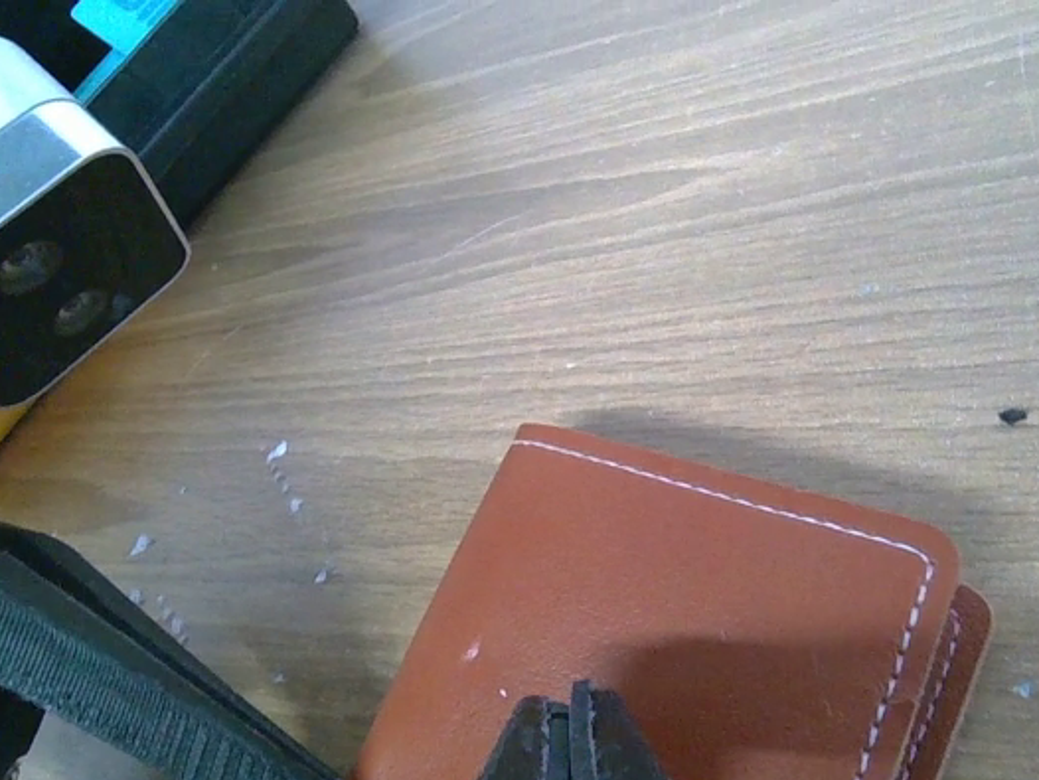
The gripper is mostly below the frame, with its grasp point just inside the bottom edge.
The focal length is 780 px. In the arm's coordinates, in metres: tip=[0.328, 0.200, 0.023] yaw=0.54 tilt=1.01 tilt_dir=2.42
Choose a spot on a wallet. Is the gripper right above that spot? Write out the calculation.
Wallet: pixel (789, 640)
Where the gripper would land: (641, 765)
Gap right in the picture ≈ 0.027 m
Gap up in the picture ≈ 0.012 m
Picture right, in the arm's axes = (cos(yaw), sin(yaw)) = (cos(0.54), sin(0.54)) = (0.858, 0.514)
Picture up, in the arm's axes = (-sin(yaw), cos(yaw)) = (-0.514, 0.858)
Move = gap right × picture right + gap up × picture up = 0.027 × (0.858, 0.514) + 0.012 × (-0.514, 0.858) = (0.017, 0.024) m
Target = tip + move = (0.328, 0.200) + (0.017, 0.024) = (0.345, 0.224) m
Length of the move = √(0.017² + 0.024²) = 0.029 m
Lined up (within 0.02 m)? 0.029 ≥ 0.02, so no
